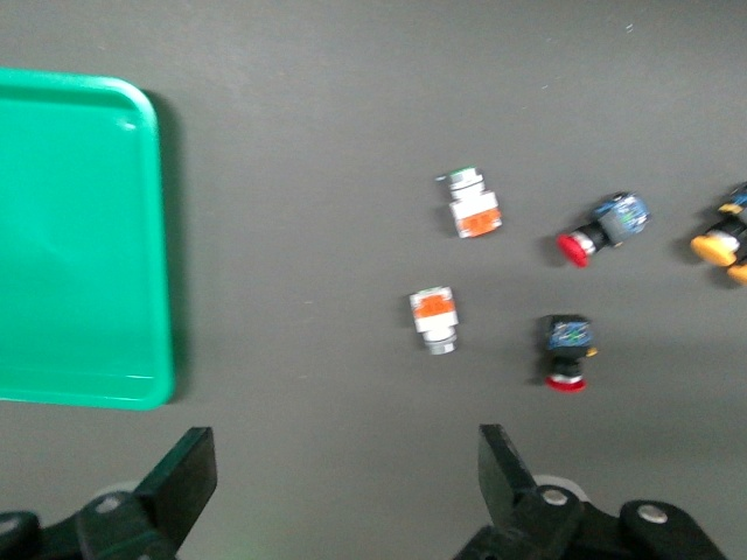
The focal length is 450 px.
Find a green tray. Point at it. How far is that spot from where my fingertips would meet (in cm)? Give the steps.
Where the fingertips would meet: pixel (348, 455), depth ≈ 16.4 cm
Green tray: pixel (84, 292), depth ≈ 47.4 cm
Ahead = object depth − fingertip depth = 47.4 − 16.4 = 31.0 cm
Right of the fingertips ≈ -29.9 cm
Down from the fingertips ≈ -5.5 cm
Total distance = √(ahead² + right² + down²) = √(31.0² + (-29.9)² + (-5.5)²) = 43.4 cm
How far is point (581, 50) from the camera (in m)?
0.40
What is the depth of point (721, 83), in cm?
40.4
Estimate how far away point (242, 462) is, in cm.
52.6
